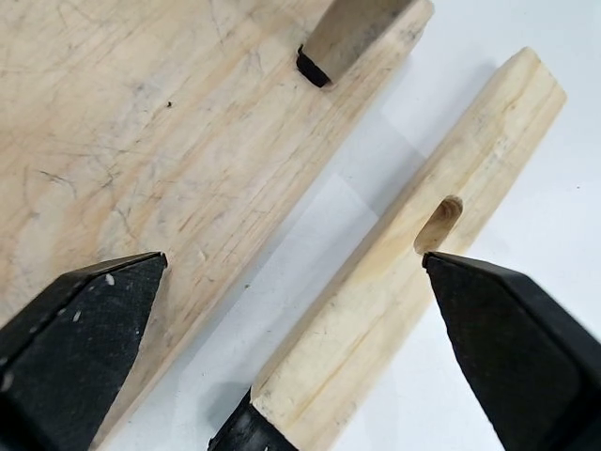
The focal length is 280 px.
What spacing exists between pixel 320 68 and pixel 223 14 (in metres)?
0.047

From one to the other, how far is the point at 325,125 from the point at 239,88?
39mm

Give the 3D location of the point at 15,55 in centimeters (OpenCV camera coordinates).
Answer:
(-9.9, -6.6, 9.7)

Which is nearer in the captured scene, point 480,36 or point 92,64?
point 92,64

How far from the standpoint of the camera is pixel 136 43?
0.113 meters

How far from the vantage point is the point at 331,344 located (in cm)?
11.0

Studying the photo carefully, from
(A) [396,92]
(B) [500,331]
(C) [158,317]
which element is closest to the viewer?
(B) [500,331]

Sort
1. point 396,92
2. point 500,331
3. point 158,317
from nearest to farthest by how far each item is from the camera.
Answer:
point 500,331
point 158,317
point 396,92

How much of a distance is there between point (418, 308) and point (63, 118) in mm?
152

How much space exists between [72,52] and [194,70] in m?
0.044

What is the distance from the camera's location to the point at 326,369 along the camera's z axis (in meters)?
0.108

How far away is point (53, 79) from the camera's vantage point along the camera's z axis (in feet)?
0.325

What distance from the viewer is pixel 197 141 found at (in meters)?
0.112

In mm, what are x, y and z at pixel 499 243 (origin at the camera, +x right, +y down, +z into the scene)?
(110, 0, 156)

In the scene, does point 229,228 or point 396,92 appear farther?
point 396,92

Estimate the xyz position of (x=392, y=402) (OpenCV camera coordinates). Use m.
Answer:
(0.045, 0.075, 0.134)

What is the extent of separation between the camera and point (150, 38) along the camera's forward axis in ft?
0.373

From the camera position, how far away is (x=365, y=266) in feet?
0.387

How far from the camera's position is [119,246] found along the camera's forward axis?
0.322ft

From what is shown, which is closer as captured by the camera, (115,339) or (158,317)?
(115,339)

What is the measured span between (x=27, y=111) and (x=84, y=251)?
53 millimetres

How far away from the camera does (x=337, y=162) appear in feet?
0.463
